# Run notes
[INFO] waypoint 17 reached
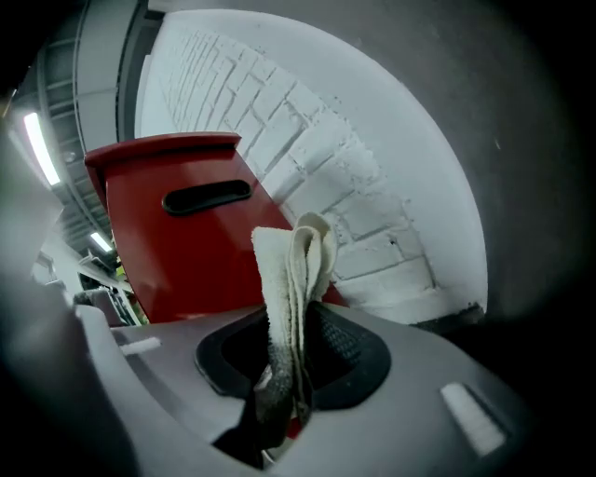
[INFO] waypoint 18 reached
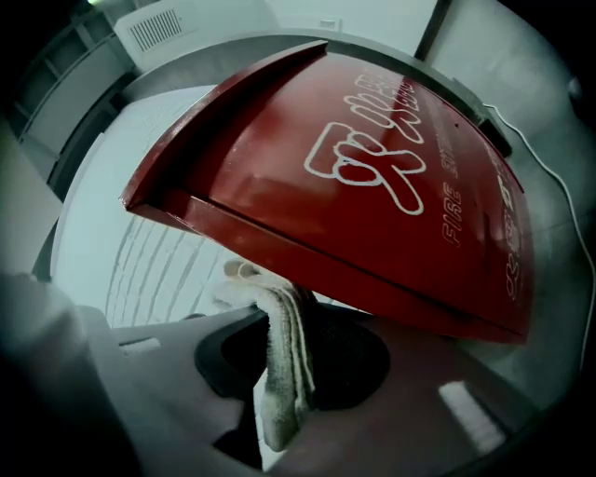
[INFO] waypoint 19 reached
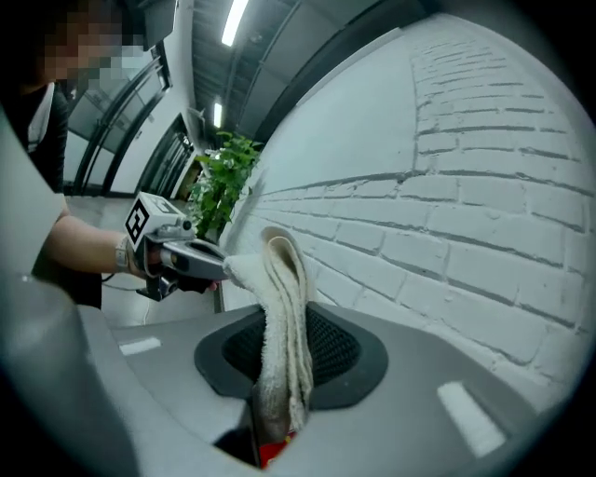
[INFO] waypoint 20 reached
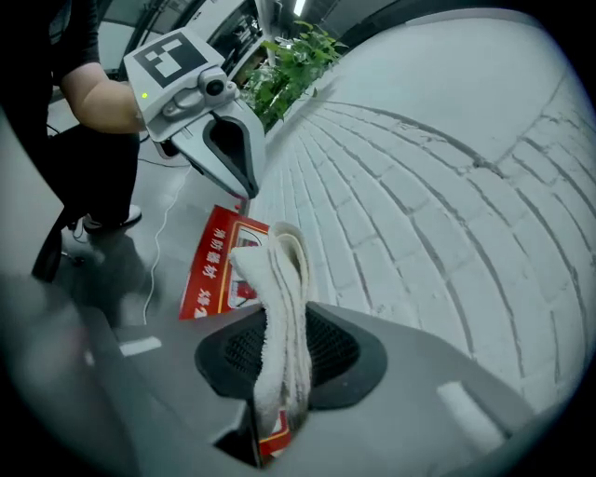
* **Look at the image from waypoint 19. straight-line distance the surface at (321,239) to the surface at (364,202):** 153 millimeters
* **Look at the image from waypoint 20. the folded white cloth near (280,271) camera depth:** 108 millimeters
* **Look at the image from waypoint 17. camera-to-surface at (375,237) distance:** 193 millimeters
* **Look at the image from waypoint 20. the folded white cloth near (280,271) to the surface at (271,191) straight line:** 771 millimeters
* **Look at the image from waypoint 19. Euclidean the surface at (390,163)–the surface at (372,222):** 160 millimeters
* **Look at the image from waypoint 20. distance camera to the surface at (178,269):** 580 millimeters
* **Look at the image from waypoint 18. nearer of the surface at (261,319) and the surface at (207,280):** the surface at (261,319)
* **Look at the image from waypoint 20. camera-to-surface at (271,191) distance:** 814 millimeters
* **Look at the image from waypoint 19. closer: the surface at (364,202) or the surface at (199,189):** the surface at (364,202)
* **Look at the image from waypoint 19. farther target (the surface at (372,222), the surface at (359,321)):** the surface at (372,222)
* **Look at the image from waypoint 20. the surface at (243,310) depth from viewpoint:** 86 millimeters
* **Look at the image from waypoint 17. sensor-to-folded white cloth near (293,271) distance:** 96 millimeters
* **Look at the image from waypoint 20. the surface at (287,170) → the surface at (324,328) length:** 789 millimeters
